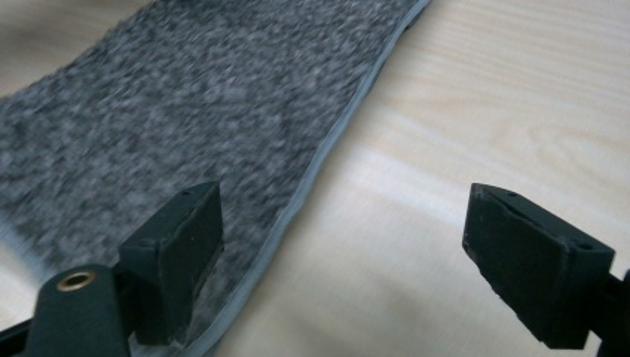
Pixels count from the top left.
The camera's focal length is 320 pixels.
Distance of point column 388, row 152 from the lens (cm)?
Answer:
Roughly 15.5 cm from the viewpoint.
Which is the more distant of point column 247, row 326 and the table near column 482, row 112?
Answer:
My answer is the table near column 482, row 112.
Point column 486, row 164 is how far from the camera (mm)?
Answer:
It's about 152 mm away.
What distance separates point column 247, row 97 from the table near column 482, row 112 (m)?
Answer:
I get 0.124 m.
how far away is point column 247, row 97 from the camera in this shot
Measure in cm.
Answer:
It's roughly 17.0 cm from the lens.
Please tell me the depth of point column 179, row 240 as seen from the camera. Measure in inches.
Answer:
Looks like 2.7 in.
